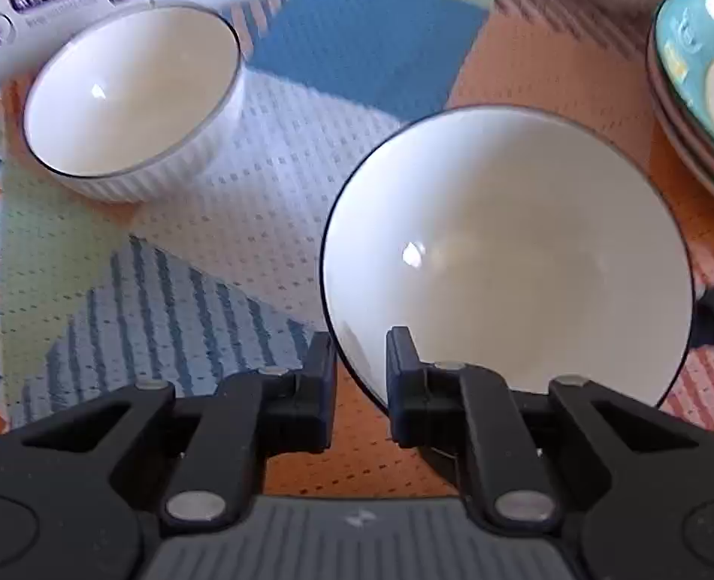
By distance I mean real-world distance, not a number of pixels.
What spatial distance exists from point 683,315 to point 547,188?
0.07 m

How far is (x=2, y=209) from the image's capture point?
28.4cm

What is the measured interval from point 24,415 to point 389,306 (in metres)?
0.19

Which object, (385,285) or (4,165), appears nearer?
(385,285)

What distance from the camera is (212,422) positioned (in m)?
0.08

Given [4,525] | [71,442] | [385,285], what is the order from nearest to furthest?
[4,525] → [71,442] → [385,285]

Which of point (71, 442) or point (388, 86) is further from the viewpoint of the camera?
point (388, 86)

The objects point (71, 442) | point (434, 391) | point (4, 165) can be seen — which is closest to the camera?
point (71, 442)

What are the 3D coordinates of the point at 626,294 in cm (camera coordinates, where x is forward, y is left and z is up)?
(17.2, -8.9, -0.4)

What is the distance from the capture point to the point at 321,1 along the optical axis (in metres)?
0.34

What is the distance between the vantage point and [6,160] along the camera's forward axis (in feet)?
0.98

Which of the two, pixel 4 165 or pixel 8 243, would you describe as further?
pixel 4 165

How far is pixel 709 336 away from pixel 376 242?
0.12 m

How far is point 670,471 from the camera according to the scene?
0.07m

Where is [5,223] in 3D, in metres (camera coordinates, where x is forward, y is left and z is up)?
(0.281, 0.205, 0.032)

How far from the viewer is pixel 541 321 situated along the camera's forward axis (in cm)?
18.8

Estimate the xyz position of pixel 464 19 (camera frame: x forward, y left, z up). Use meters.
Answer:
(0.332, -0.071, 0.175)

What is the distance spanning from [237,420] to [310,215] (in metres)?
0.20

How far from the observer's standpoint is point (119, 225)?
0.926 ft

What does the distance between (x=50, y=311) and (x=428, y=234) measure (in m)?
0.20

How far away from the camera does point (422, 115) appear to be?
0.989 ft

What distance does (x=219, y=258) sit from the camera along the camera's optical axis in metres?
0.27

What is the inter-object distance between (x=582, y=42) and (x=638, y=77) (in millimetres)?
44
